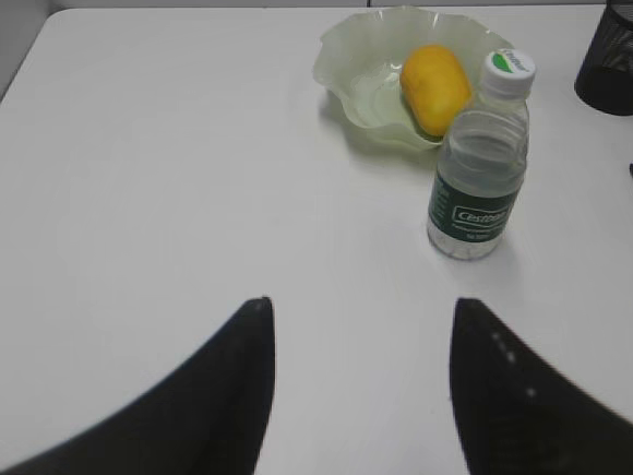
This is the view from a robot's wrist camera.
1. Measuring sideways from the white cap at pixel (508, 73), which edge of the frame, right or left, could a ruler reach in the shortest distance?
right
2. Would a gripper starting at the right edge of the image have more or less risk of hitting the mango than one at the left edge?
more
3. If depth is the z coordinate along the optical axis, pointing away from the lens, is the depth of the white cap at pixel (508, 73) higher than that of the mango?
no
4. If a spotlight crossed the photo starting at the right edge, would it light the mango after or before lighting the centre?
before
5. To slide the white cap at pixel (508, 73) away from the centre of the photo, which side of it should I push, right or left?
left
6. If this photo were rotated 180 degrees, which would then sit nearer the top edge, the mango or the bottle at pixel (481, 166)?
the bottle
